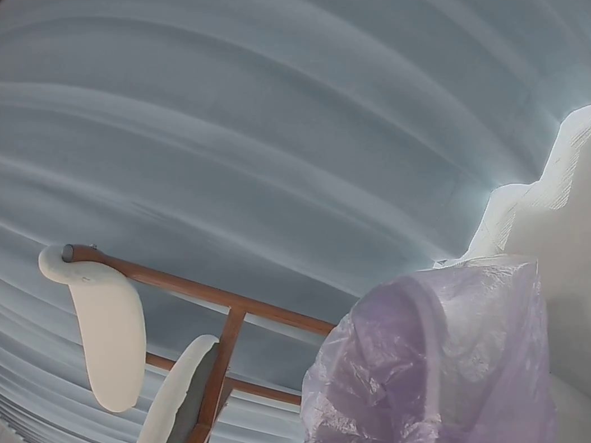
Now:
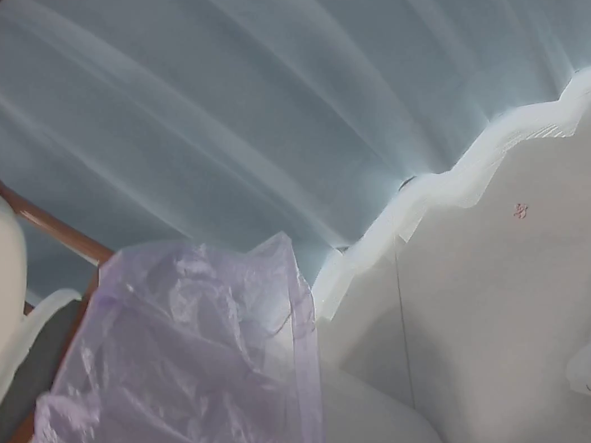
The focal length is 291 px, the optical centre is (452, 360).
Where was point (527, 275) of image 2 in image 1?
out of view
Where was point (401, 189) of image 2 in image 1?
[489, 199]
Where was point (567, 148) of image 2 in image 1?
out of view
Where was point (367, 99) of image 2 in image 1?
[452, 127]
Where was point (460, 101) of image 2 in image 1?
[532, 111]
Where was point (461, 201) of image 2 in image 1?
[553, 205]
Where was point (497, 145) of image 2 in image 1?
[570, 144]
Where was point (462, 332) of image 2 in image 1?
[590, 325]
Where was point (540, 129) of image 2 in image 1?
out of view
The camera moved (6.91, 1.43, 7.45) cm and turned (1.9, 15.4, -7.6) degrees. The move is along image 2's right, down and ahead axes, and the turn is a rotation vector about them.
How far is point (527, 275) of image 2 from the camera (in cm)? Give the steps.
In image 1: out of view, so can't triangulate
Estimated depth ≈ 28.6 cm
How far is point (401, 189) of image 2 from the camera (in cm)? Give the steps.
In image 1: (489, 199)
Lens distortion: too large to triangulate
Estimated depth ≈ 51.8 cm
